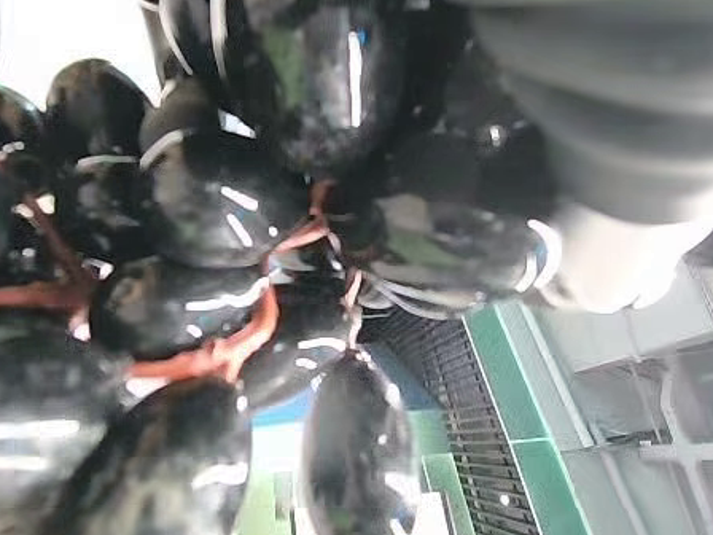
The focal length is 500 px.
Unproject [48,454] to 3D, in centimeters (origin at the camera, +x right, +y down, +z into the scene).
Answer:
(-3.7, 2.2, 5.9)

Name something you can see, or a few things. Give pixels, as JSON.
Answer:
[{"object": "black grapes", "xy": [179, 308]}]

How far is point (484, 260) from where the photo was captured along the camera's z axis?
6.8 cm

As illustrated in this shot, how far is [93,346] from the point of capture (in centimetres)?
6.8

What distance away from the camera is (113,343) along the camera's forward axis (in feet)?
0.234

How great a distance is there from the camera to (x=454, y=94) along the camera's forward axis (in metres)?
0.067

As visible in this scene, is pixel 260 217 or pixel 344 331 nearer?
pixel 260 217

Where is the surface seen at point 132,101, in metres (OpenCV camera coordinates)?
(-0.044, -0.033, 0.095)

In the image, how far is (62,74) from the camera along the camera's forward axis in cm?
9.3

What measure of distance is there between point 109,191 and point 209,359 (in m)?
0.031

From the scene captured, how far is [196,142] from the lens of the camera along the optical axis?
0.229 ft

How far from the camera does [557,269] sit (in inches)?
2.81

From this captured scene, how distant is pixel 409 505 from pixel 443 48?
78 millimetres

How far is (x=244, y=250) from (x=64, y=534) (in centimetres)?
4.3

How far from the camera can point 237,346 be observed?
8.1cm

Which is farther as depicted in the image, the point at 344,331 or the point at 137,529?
the point at 344,331

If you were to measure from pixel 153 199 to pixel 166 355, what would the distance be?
0.024 meters
